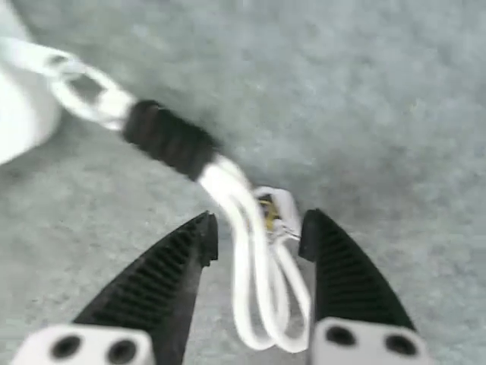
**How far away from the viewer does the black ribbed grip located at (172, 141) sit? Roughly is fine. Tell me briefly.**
The depth of the black ribbed grip located at (172, 141) is 12 cm.

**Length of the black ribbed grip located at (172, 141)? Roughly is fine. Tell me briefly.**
Measured end to end, the black ribbed grip located at (172, 141) is approximately 3 cm.

